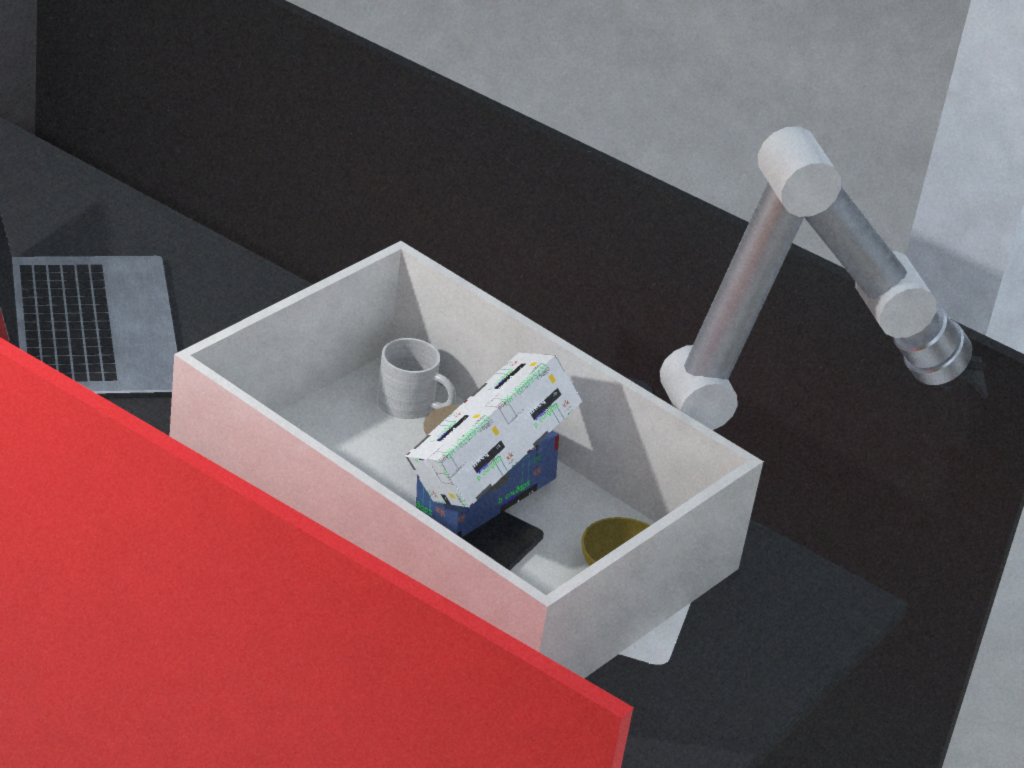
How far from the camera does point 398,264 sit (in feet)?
11.07

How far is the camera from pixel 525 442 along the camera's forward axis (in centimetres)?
311.3

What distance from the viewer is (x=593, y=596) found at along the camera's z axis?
9.539 ft

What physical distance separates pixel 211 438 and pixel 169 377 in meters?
0.23

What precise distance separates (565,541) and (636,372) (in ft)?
1.83

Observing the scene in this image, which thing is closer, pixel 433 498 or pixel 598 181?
pixel 433 498

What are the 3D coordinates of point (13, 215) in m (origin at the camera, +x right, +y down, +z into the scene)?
(-0.699, -0.236, 3.615)

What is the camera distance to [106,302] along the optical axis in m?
3.45

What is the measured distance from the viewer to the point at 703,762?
2908mm

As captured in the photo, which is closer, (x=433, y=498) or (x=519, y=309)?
(x=433, y=498)

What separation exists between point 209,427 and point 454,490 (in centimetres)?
31.3

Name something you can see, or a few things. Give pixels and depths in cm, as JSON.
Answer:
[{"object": "laptop", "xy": [92, 319], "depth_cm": 341.8}, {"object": "mug", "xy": [411, 379], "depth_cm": 330.8}]

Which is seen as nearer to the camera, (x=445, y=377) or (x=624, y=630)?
(x=624, y=630)

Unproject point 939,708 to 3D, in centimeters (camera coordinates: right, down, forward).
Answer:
(60.1, 45.6, 362.5)

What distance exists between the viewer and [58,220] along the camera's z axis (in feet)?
11.87

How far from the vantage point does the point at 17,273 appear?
11.427 ft

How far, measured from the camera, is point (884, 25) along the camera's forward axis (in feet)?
20.04

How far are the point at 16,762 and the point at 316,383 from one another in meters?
0.62
